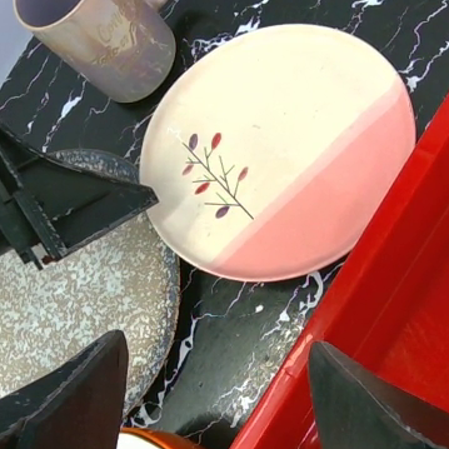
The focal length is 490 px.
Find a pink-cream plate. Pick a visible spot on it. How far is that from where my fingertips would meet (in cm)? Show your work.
Where the fingertips would meet: at (211, 351), depth ≈ 14.9 cm
Pink-cream plate: at (278, 144), depth ≈ 37.1 cm
Ahead = object depth - fingertip depth = 37.1 - 14.9 = 22.2 cm
Right of the fingertips ≈ 4.8 cm
Down from the fingertips ≈ -12.8 cm
Total distance = √(ahead² + right² + down²) = √(22.2² + 4.8² + (-12.8)²) = 26.1 cm
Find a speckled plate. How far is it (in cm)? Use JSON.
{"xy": [16, 320], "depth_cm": 46.6}
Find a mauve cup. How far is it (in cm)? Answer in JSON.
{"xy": [105, 26], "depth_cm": 37.1}
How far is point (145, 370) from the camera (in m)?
0.39
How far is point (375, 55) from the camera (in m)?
0.35
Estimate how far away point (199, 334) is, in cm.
39.2
